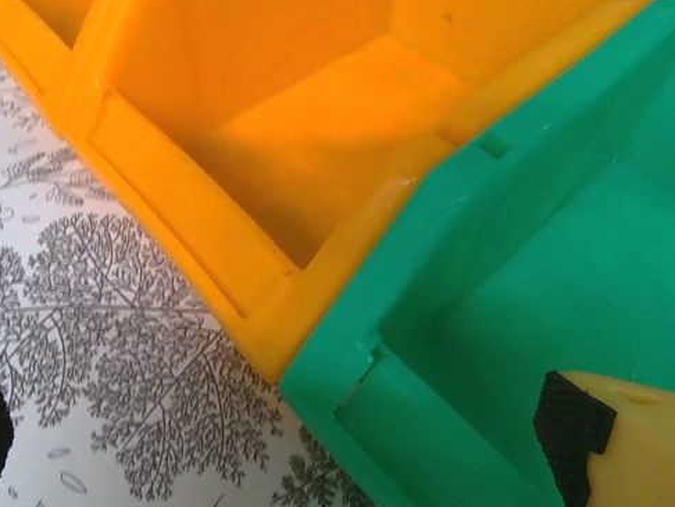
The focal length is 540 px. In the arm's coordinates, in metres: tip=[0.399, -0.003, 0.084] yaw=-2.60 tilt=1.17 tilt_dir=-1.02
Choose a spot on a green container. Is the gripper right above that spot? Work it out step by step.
Green container: at (547, 250)
Spot straight below the gripper: (279, 501)
Offset right in the image ≈ 0.098 m
Offset up in the image ≈ 0.076 m
Image right, in the arm's axes = (cos(yaw), sin(yaw)) = (cos(-2.60), sin(-2.60)) = (-0.857, -0.516)
Image up, in the arm's axes = (-sin(yaw), cos(yaw)) = (0.516, -0.857)
Move = offset right × image right + offset up × image up = 0.098 × (-0.857, -0.516) + 0.076 × (0.516, -0.857) = (-0.045, -0.116) m
New position = tip + move = (0.399, -0.003) + (-0.045, -0.116) = (0.354, -0.119) m
Length of the move = √((-0.045)² + (-0.116)²) = 0.124 m
Lined up (within 0.02 m)? 0.124 ≥ 0.02, so no
